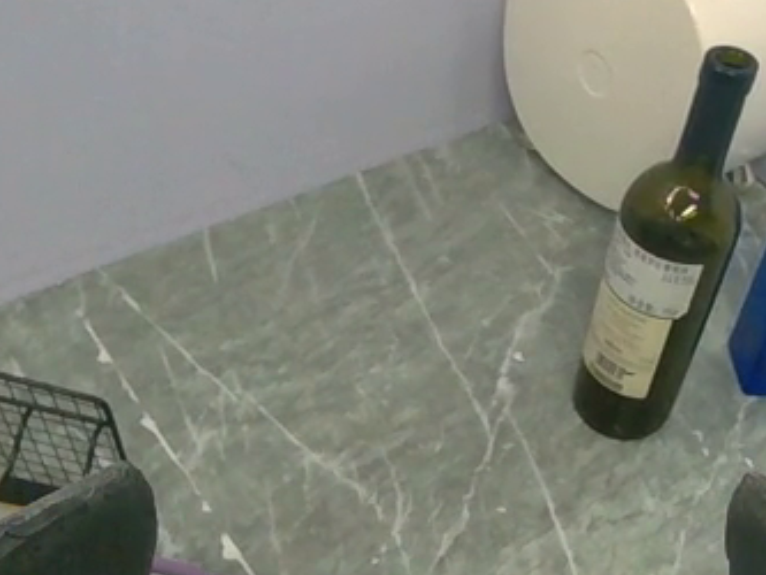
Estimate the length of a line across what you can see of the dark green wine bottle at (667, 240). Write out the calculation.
Real size ≈ 6.9 cm
Edge pixels: (617, 227), (728, 257)
Size in pixels = √((728 - 617)² + (257 - 227)²) = 115 px
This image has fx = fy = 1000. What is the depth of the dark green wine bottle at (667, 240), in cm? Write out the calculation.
Depth = focal length · real size / size in pixels = 1000 · 6.9 / 115 = 60.0 cm
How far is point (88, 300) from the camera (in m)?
0.762
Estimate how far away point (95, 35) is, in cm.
67.3
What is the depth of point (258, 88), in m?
0.780
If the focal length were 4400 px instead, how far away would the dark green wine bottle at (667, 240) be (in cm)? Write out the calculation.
Depth = focal length · real size / size in pixels = 4400 · 6.9 / 115 = 264.0 cm
